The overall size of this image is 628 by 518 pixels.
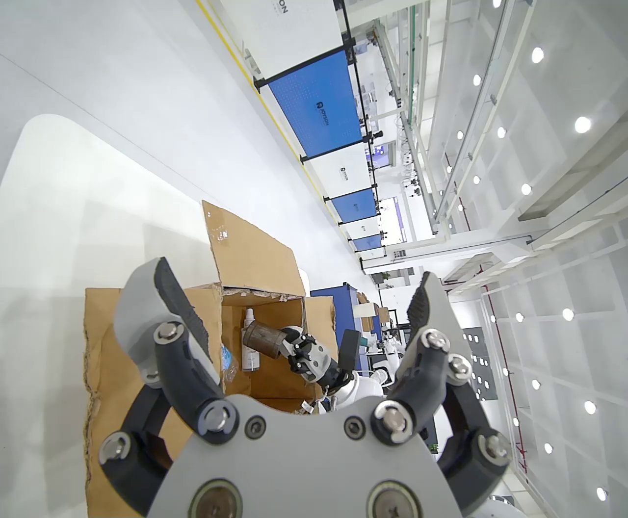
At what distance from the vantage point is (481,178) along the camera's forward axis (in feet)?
21.324

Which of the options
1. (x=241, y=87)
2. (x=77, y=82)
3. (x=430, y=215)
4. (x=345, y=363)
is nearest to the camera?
(x=345, y=363)

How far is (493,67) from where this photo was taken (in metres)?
3.196

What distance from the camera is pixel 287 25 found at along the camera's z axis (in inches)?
81.87

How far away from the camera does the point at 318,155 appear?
3711 millimetres

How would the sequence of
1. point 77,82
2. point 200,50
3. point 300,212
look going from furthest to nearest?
1. point 300,212
2. point 200,50
3. point 77,82

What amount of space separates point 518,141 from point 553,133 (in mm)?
983

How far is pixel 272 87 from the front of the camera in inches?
104.46

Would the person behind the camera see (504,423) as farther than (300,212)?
Yes

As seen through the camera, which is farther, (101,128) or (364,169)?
(364,169)

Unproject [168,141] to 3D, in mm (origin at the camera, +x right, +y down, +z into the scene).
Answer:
(-799, -723, 1330)

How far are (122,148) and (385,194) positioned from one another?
261.59 inches

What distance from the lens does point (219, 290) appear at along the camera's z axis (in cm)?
27.4

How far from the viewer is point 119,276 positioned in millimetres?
316

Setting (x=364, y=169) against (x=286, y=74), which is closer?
(x=286, y=74)

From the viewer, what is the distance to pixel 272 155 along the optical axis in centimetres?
274.0

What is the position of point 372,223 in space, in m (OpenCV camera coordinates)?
(1.638, -1.007, 5.762)

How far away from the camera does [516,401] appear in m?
6.905

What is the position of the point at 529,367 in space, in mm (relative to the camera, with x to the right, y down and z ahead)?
(7040, 3220, 6882)

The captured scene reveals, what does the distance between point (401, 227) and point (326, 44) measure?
523.5 cm

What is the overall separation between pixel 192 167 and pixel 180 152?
10.7 centimetres

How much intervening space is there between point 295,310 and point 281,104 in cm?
313.0

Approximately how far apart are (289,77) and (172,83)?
162.0 cm
